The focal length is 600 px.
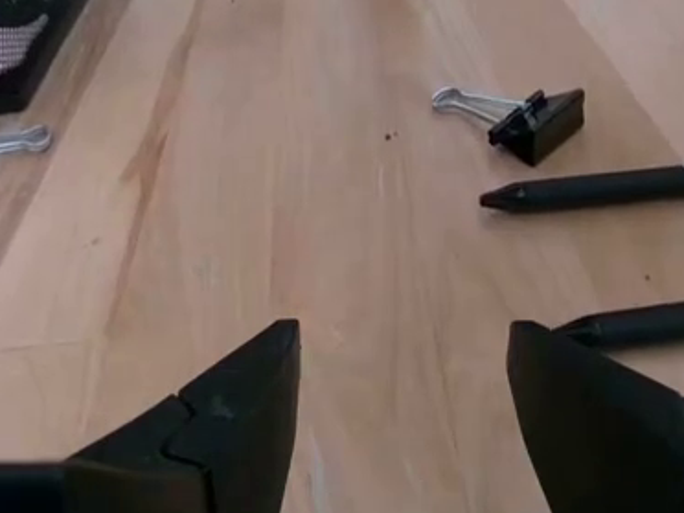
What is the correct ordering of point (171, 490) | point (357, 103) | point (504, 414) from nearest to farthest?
point (171, 490)
point (504, 414)
point (357, 103)

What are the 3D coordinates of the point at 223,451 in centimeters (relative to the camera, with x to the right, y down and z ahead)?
(-1.2, 2.0, 6.2)

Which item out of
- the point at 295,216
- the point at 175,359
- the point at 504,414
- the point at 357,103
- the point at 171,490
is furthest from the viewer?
the point at 357,103

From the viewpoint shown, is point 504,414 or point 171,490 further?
point 504,414

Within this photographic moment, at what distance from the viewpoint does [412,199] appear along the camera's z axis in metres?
0.203

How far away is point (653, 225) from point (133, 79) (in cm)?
23.4

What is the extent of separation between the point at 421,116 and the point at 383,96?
2.4 centimetres

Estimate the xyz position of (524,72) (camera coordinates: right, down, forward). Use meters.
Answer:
(0.079, -0.079, 0.253)

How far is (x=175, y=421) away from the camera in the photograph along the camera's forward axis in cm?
6.7

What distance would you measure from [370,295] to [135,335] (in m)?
0.069

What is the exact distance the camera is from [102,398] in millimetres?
159

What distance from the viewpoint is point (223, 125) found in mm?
248

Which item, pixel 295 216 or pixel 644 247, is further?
pixel 295 216

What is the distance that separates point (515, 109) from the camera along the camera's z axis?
213mm

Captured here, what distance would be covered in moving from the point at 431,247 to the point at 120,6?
27.5 cm

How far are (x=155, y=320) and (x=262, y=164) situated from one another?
0.078 meters

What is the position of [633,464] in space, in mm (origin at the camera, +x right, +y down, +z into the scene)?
(33, 24, 68)

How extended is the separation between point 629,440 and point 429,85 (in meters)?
0.209

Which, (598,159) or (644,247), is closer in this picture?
(644,247)

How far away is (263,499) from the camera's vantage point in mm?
80

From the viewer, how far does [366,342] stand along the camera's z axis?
0.534 ft

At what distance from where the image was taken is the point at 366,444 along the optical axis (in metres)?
0.142

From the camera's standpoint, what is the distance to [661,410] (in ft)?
0.229
